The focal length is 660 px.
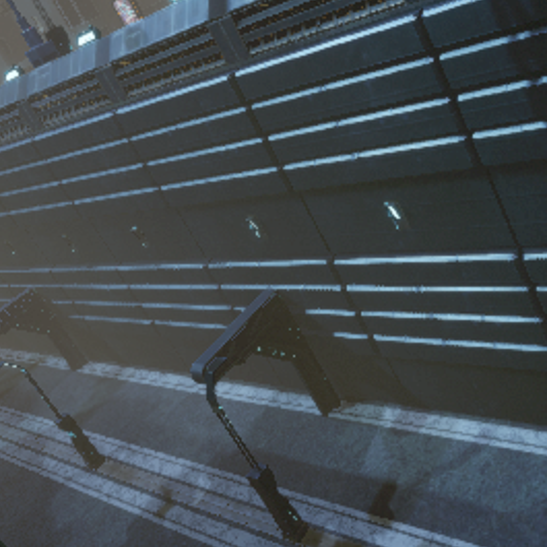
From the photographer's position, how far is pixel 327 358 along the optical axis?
23026 mm

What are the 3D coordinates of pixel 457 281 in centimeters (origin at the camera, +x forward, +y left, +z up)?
(1645, -467, -17)

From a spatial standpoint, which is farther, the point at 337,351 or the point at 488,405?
the point at 337,351

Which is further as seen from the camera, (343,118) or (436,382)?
(436,382)

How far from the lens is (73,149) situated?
2445cm

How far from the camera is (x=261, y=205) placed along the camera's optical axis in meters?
19.9

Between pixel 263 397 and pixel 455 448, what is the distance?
29.4ft

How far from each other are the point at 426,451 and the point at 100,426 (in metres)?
16.1

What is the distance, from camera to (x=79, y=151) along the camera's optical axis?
24.3 m

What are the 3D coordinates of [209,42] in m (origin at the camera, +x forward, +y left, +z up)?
(17.41, 1.70, 6.25)

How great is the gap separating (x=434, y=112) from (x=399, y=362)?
9.33 meters

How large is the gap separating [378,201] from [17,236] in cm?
2197

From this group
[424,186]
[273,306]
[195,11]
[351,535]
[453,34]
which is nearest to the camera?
[453,34]

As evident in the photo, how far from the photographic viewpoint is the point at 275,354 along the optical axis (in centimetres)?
2206

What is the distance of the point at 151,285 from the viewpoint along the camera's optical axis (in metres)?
27.4

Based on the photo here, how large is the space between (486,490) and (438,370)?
3392 millimetres

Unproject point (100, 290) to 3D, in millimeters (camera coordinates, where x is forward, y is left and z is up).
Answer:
(30609, 7266, -431)

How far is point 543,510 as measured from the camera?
16.4 meters

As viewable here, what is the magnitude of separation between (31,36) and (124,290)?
34.9 ft

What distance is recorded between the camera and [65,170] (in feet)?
84.2

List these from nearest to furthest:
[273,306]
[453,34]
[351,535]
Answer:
[453,34], [351,535], [273,306]

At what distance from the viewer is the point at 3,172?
29323 mm

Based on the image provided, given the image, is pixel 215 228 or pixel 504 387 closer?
pixel 504 387
